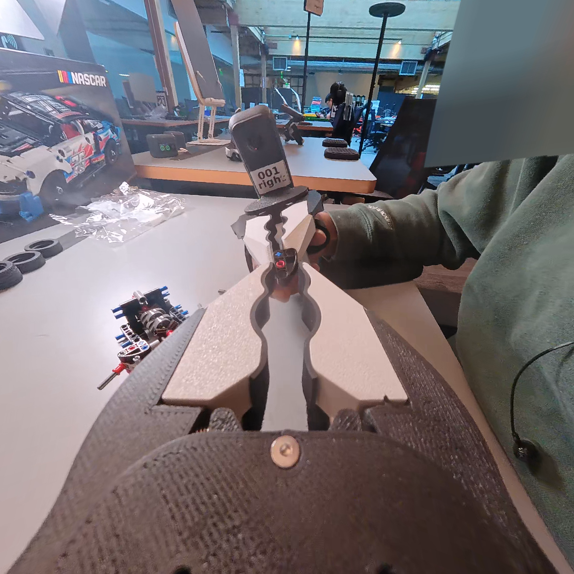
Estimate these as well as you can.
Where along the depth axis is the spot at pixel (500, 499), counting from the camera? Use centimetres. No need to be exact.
It's roughly 5 cm from the lens.
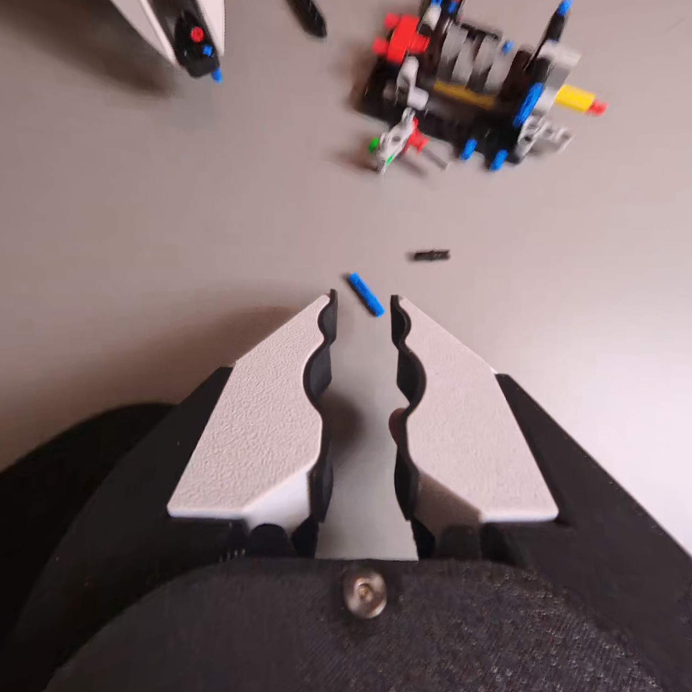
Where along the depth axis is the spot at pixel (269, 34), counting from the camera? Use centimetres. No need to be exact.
It's roughly 20 cm from the lens.
